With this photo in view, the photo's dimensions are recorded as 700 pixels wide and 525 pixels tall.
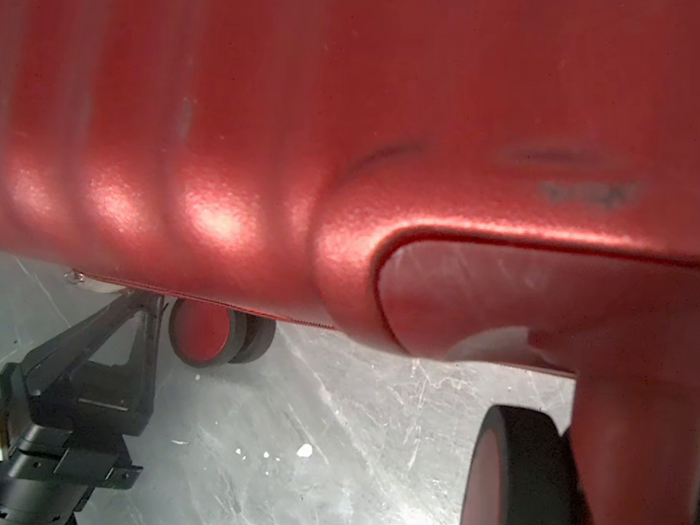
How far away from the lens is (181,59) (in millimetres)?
96

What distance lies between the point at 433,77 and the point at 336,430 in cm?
33.8

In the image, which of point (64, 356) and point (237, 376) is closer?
point (64, 356)

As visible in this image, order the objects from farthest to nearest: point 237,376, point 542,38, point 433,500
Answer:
point 237,376 → point 433,500 → point 542,38

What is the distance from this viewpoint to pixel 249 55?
89mm

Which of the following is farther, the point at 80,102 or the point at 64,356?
the point at 64,356

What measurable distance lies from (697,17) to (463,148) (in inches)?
1.26

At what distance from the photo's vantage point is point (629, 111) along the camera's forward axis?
56 millimetres

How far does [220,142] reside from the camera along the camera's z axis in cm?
9.0

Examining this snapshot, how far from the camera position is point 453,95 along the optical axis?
0.226 feet

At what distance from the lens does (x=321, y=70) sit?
0.081 metres

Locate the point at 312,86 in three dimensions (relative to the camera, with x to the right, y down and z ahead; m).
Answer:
(-0.005, -0.025, 0.082)

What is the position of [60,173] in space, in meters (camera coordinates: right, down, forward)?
(-0.050, -0.015, 0.109)

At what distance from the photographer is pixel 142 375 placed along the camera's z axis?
0.374 m

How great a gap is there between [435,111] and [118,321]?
13.22 inches

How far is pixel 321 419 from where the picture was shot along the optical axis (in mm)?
387

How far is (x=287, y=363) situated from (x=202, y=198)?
332 mm
